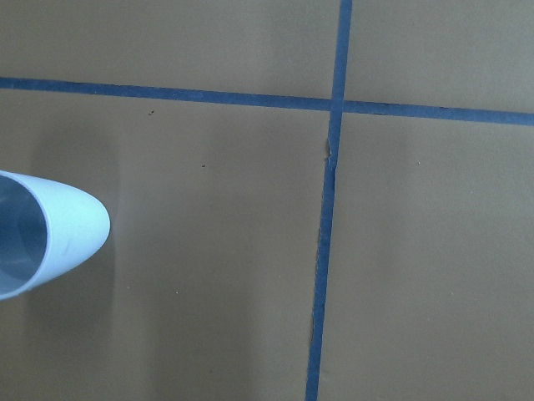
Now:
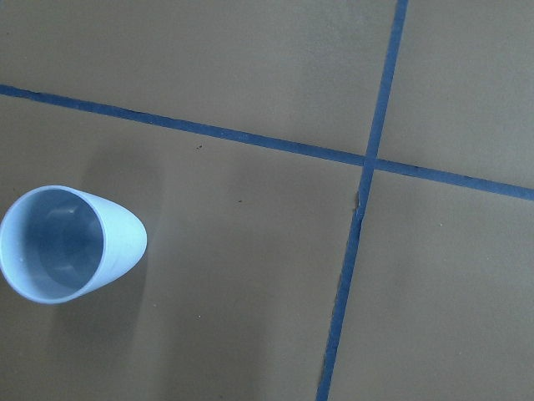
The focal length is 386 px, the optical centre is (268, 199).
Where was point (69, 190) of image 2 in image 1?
[0, 172]
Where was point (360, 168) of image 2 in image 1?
[328, 113]
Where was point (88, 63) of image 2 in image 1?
[16, 35]
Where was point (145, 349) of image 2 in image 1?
[125, 333]
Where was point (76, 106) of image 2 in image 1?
[11, 85]
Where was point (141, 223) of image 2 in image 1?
[99, 202]
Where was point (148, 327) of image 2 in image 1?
[125, 310]
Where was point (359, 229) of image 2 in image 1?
[333, 179]
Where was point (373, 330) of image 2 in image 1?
[359, 282]
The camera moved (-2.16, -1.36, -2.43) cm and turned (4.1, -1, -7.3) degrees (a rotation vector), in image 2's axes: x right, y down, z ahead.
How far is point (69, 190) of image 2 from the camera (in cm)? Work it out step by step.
In image 1: (0, 172)
Lens distortion: small
With the camera's turn undone = (0, 172) rotated by (-4.1, 1, 7.3) degrees = (15, 167)
Disparity in x = 15 - 69 = -54 px
Pixels from centre = 15 - 268 = -253 px
Depth = (focal length * move right - pixels from centre * move ahead) / disparity = (386 * (-2.16) - (-253) * (-2.43)) / (-54) = (-833.76 - 614.79) / (-54) = -1448.55 / (-54) = 26.8 cm
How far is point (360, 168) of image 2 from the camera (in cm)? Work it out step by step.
In image 1: (328, 113)
Lens distortion: small
With the camera's turn undone = (328, 113) rotated by (-4.1, 1, 7.3) degrees = (343, 150)
Disparity in y = 150 - 168 = -18 px
Pixels from centre = 150 - 199 = -49 px
Depth = (focal length * move down - pixels from centre * move ahead) / disparity = (386 * (-1.36) - (-49) * (-2.43)) / (-18) = (-524.96 - 119.07) / (-18) = -644.03 / (-18) = 35.8 cm
